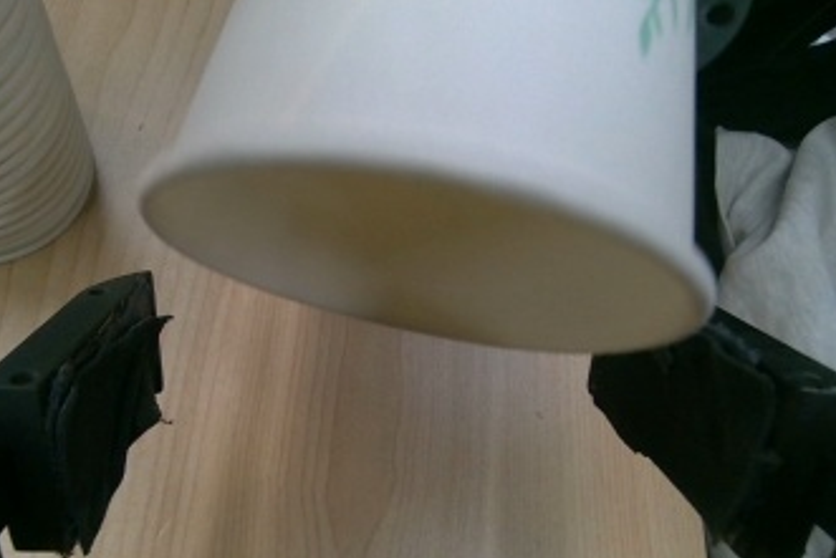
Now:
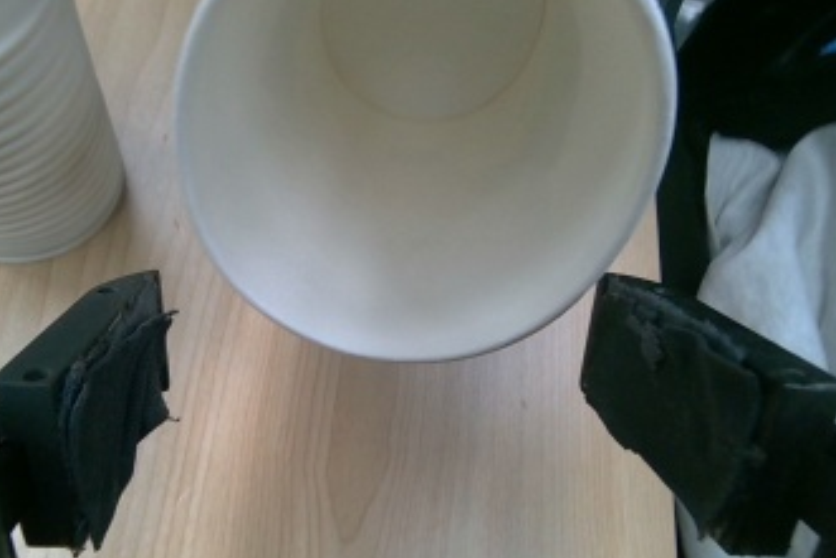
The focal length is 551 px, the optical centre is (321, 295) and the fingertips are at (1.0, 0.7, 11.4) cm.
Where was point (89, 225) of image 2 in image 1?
[55, 224]
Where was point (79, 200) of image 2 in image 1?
[43, 194]
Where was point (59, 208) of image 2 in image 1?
[19, 202]
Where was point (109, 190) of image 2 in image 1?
[78, 184]
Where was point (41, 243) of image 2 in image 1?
out of view
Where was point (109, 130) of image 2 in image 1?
[77, 117]
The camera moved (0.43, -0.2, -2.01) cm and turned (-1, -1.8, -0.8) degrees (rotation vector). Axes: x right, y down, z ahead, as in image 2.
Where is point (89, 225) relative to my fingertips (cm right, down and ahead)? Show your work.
Same point in image 1: (55, 224)
Lens distortion: small
Corrected for the turn = (55, 224) rotated by (1, 1.8, 0.8) degrees = (76, 212)
Parallax in x = 76 − 89 = -13 px
Pixels from centre = 76 − 321 = -245 px
Depth = (focal length × move right − pixels from centre × move ahead) / parallax = (551 × 0.43 − (-245) × (-2.01)) / (-13) = (236.93 − 492.45) / (-13) = -255.52 / (-13) = 19.7 cm
Right of the camera = (x − centre x) × depth / focal length = (89 − 321) × 19.7 / 551 = -8.3 cm
Down from the camera = (y − centre y) × depth / focal length = (225 − 295) × 19.7 / 551 = -2.5 cm
Offset = (right, down, depth) − fingertips = (-8.3, -2.5, 19.7) − (1.0, 0.7, 11.4) = (-9.3, -3.2, 8.3) cm
Is that point where the fingertips would close? no
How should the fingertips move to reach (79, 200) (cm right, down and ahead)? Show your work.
Same point in image 1: (43, 194)
Lens distortion: small
Corrected for the turn = (43, 194) rotated by (1, 1.8, 0.8) degrees = (65, 182)
Parallax in y = 182 − 200 = -18 px
Pixels from centre = 182 − 295 = -113 px
Depth = (focal length × move down − pixels from centre × move ahead) / parallax = (551 × (-0.2) − (-113) × (-2.01)) / (-18) = (-110.2 − 227.13) / (-18) = -337.33 / (-18) = 18.7 cm
Right of the camera = (x − centre x) × depth / focal length = (79 − 321) × 18.7 / 551 = -8.2 cm
Down from the camera = (y − centre y) × depth / focal length = (200 − 295) × 18.7 / 551 = -3.2 cm
Offset = (right, down, depth) − fingertips = (-8.2, -3.2, 18.7) − (1.0, 0.7, 11.4) = (-9.2, -3.9, 7.3) cm
Is that point where the fingertips would close? no
